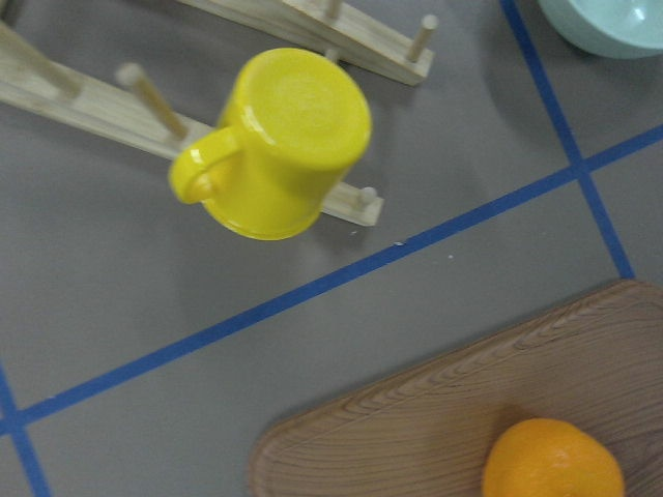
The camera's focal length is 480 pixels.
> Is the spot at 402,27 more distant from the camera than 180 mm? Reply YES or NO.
YES
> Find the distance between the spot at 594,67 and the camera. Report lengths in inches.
13.1 in
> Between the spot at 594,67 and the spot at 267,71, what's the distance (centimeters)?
24.8 cm
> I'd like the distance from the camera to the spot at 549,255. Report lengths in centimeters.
32.5 cm
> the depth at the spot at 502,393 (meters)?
0.304 m
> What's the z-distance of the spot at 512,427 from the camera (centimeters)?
28.7 cm
